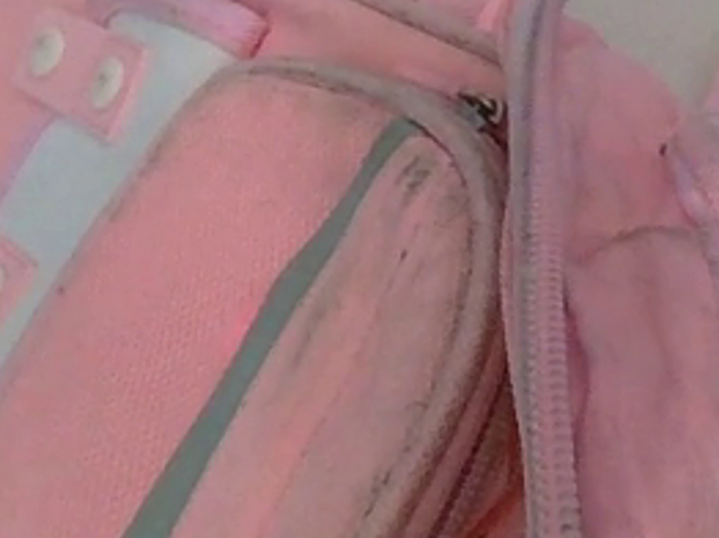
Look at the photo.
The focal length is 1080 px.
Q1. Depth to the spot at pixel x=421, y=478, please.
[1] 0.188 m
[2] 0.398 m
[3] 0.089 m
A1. 1

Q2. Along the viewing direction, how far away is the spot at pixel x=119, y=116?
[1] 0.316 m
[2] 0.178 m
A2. 1

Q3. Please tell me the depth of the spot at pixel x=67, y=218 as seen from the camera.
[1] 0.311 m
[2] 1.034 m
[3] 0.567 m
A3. 1

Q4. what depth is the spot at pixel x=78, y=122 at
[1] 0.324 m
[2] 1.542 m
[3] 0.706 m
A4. 1

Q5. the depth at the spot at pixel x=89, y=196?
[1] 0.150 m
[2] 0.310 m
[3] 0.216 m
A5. 2

